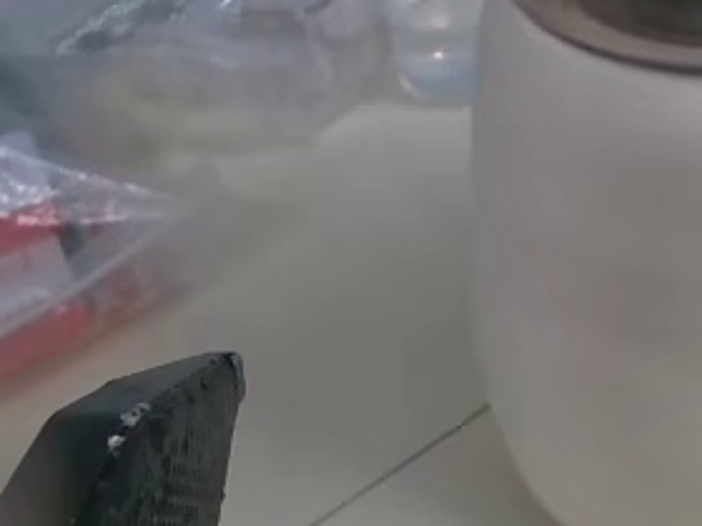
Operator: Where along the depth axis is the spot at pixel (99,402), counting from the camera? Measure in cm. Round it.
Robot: The camera is 8 cm from the spot at pixel (99,402).
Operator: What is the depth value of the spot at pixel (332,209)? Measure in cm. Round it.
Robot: Somewhere near 43 cm.
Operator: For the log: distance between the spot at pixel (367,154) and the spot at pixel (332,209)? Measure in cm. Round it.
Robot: Around 4 cm.
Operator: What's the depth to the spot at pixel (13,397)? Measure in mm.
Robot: Somewhere near 388 mm.
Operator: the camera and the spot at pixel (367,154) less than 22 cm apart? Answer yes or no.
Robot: No
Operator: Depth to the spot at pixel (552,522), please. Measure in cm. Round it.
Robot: Maybe 29 cm.
